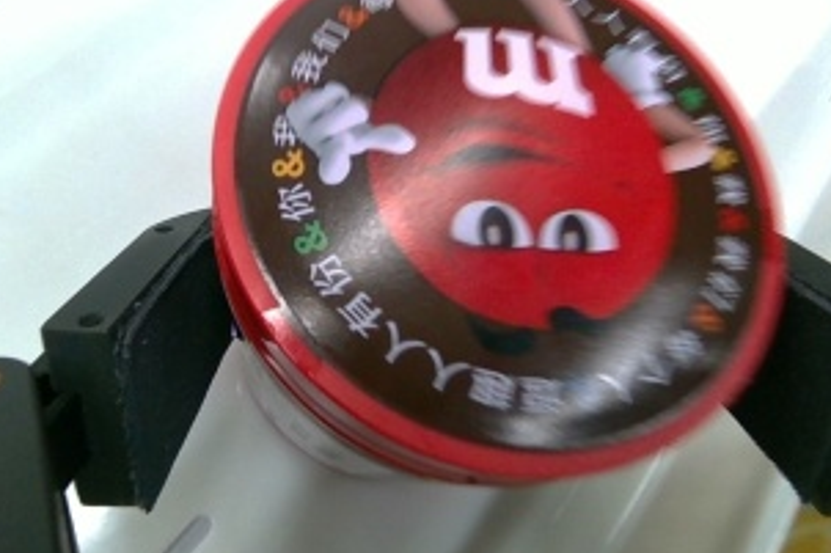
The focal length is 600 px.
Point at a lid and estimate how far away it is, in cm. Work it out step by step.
Position in the image: (499, 243)
Endpoints: (216, 211), (771, 211)
Size in pixels = 771 - 216 = 555 px
True size ≈ 5.7 cm
Depth = focal length · true size / size in pixels = 600 · 5.7 / 555 = 6.2 cm
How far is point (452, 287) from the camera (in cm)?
5.4
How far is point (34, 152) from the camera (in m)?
0.135
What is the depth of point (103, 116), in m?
0.141
